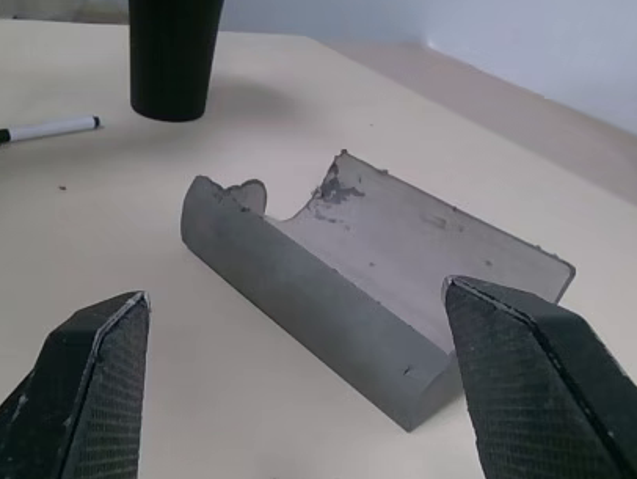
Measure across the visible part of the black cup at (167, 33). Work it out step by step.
True span ~ 6.6 cm
Edge pixels: (131, 26), (215, 43)
Span in pixels = sqrt((215 - 131)**2 + (43 - 26)**2) = 86 px
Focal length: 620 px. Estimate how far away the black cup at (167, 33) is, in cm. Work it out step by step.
Distance = focal length * true span / span in pixels = 620 * 6.6 / 86 = 47.6 cm
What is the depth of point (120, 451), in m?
0.077
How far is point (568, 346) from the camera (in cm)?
7.2
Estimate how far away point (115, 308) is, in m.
0.088
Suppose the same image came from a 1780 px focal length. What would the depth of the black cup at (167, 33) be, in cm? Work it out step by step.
Distance = focal length * true span / span in pixels = 1780 * 6.6 / 86 = 136.6 cm
